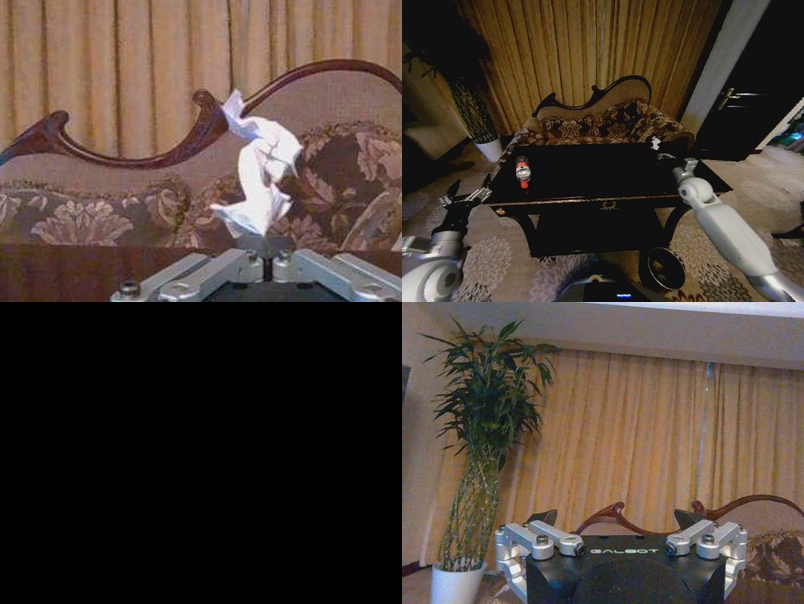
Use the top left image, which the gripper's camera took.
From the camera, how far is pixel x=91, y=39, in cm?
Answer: 219.6 centimetres
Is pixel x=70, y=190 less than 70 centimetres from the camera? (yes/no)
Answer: no
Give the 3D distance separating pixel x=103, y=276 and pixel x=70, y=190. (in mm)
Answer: 1186 millimetres
